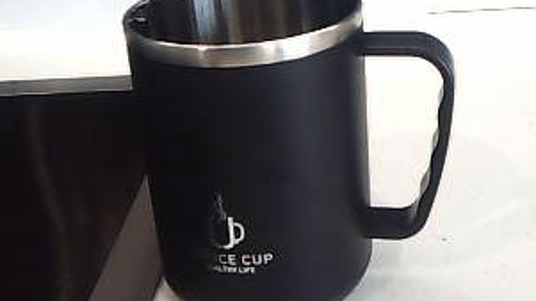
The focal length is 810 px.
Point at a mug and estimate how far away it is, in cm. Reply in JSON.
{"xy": [248, 148], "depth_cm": 25.8}
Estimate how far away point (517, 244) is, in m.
0.33
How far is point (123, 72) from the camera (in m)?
0.54
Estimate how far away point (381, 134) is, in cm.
42.7
